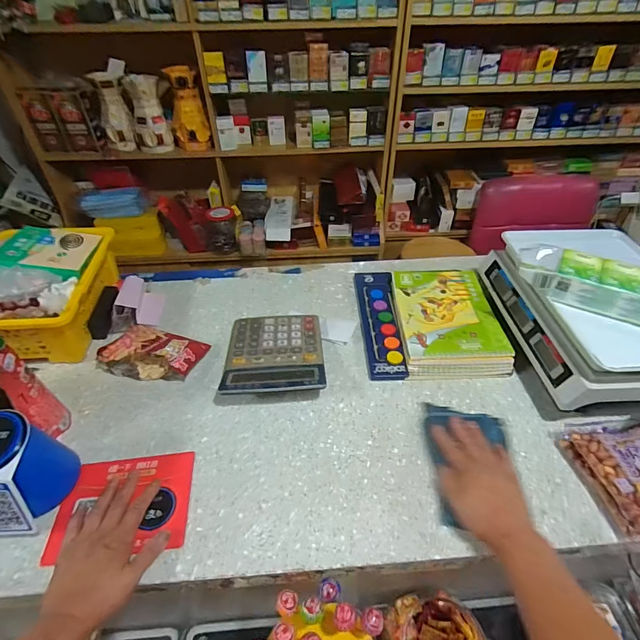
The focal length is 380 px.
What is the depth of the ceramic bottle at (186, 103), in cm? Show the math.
Opposite edges: (179, 65), (195, 151)
Actual size: about 29.0 cm
Apparent size = sqrt((195 - 179)^2 + (151 - 65)^2) = 87 px
Depth = focal length * actual size / apparent size = 380 * 29.0 / 87 = 126.7 cm
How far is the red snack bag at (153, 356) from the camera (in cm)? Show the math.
Opposite edges: (99, 348), (194, 367)
Actual size: about 16.2 cm
Apparent size = sqrt((194 - 99)^2 + (367 - 348)^2) = 97 px
Depth = focal length * actual size / apparent size = 380 * 16.2 / 97 = 63.5 cm
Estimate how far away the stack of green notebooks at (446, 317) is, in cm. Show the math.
Opposite edges: (403, 348), (513, 348)
Actual size: about 19.9 cm
Apparent size = 513 - 403 = 110 px
Depth = focal length * actual size / apparent size = 380 * 19.9 / 110 = 68.7 cm
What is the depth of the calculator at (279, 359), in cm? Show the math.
Opposite edges: (218, 386), (326, 386)
Actual size: about 18.0 cm
Apparent size = 326 - 218 = 108 px
Depth = focal length * actual size / apparent size = 380 * 18.0 / 108 = 63.3 cm
